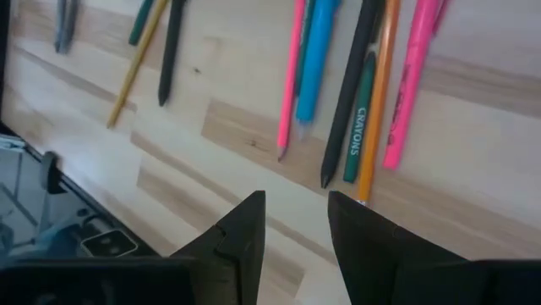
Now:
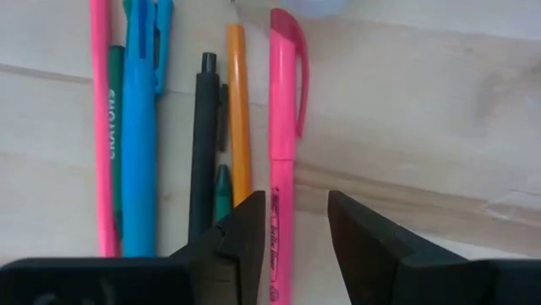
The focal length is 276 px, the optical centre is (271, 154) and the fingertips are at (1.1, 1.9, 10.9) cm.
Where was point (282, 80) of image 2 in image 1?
out of view
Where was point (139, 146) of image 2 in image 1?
[320, 35]
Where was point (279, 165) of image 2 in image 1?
[414, 50]
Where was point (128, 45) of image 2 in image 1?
out of view
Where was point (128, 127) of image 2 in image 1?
[314, 23]
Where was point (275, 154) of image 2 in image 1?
[412, 41]
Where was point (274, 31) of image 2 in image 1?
out of view
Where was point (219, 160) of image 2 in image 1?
[369, 49]
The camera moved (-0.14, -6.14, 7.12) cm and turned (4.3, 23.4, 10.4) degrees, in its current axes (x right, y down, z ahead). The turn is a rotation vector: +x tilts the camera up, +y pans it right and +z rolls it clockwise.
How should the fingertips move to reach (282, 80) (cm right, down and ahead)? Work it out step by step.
Same point in image 1: out of view, so can't triangulate
Depth by eye ≈ 11.2 cm
Right of the camera = (x - centre x) · depth / focal length = (282 - 271) · 11.2 / 276 = 0.4 cm
Down from the camera = (y - centre y) · depth / focal length = (80 - 154) · 11.2 / 276 = -3.0 cm
Offset = (right, down, depth) - fingertips = (0.4, -3.0, 11.2) - (1.1, 1.9, 10.9) = (-0.7, -4.9, 0.3) cm
Would closing now pinch that exact spot? no
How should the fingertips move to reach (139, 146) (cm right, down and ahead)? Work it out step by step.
Same point in image 1: (320, 35)
Lens distortion: small
With the camera's turn undone = (320, 35) rotated by (-4.3, -23.4, -10.4) degrees = (186, 60)
Parallax in y = 60 - 146 = -86 px
Pixels from centre = 60 - 154 = -94 px
Depth = (focal length · move down - pixels from centre · move ahead) / parallax = (276 · (-6.14) - (-94) · 7.12) / (-86) = (-1694.64 - (-669.28)) / (-86) = -1025.36 / (-86) = 11.9 cm
Right of the camera = (x - centre x) · depth / focal length = (139 - 271) · 11.9 / 276 = -5.7 cm
Down from the camera = (y - centre y) · depth / focal length = (146 - 154) · 11.9 / 276 = -0.3 cm
Offset = (right, down, depth) - fingertips = (-5.7, -0.3, 11.9) - (1.1, 1.9, 10.9) = (-6.8, -2.2, 1.0) cm
Would closing now pinch that exact spot? no
